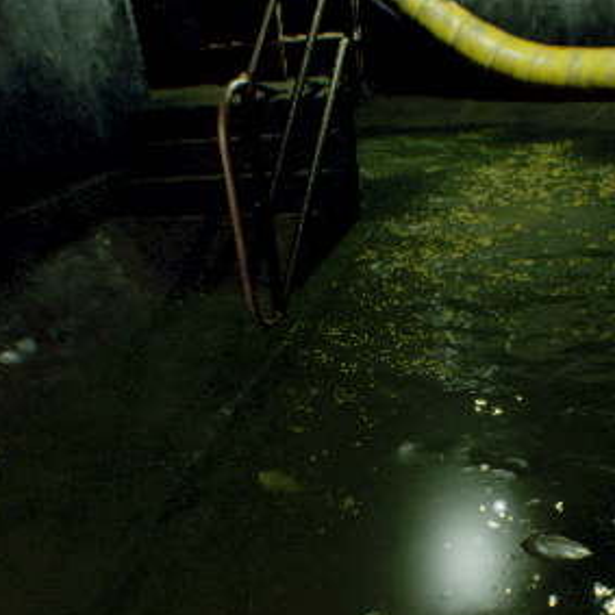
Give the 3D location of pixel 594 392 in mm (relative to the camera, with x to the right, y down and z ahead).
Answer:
(1156, 350, 2728)

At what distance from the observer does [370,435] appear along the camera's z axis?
2.62 m

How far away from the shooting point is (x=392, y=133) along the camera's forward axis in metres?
8.38

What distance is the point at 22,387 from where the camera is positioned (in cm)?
279

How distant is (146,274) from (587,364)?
2297 millimetres

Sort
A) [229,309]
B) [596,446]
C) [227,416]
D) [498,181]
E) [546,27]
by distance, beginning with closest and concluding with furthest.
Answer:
1. [596,446]
2. [227,416]
3. [229,309]
4. [498,181]
5. [546,27]

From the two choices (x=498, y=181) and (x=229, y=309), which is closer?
(x=229, y=309)

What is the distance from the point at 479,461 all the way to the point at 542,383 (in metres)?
0.65

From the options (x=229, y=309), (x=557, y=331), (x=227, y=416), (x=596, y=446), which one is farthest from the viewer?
(x=229, y=309)

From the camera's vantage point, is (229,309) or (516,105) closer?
(229,309)

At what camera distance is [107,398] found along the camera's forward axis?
2797 mm

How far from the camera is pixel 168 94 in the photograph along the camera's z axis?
232 inches

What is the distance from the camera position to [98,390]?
2858mm

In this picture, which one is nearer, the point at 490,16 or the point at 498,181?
the point at 498,181

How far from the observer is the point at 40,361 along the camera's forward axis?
2970mm

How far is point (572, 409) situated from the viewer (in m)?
2.62

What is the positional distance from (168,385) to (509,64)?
621cm

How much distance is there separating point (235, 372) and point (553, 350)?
4.68ft

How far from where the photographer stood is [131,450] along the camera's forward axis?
8.04 feet

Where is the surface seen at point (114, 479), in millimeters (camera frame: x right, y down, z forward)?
(-645, 585, 2294)

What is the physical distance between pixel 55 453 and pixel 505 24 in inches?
293

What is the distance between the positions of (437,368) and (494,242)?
1907 millimetres

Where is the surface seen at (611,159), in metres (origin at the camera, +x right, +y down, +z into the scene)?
(2.55, -1.18, 6.02)
